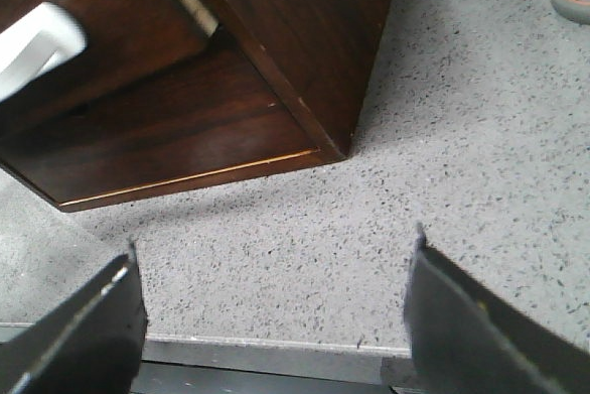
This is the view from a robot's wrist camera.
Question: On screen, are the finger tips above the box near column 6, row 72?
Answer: No.

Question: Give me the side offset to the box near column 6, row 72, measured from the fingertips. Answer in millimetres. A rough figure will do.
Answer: Probably 132 mm left.

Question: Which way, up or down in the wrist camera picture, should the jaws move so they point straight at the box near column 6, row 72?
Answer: Move the hand up.

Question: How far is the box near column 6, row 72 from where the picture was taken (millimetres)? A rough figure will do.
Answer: About 250 mm from the camera.

